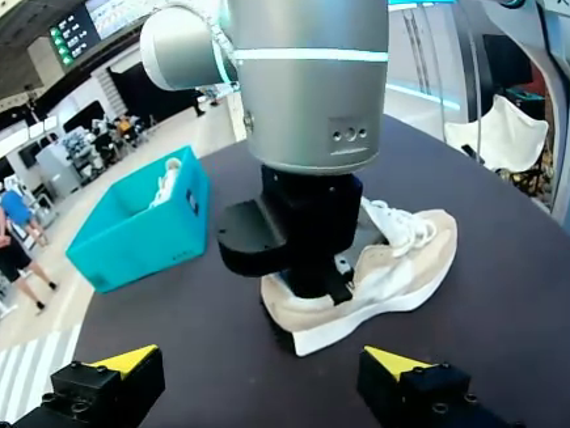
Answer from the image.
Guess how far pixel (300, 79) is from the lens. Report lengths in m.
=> 0.132 m
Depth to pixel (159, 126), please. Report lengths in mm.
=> 7070 mm
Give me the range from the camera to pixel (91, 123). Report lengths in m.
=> 6.095 m
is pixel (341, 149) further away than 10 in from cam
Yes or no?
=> no
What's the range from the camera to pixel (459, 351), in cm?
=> 24.5 cm
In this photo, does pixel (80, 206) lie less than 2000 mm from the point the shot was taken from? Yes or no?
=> no
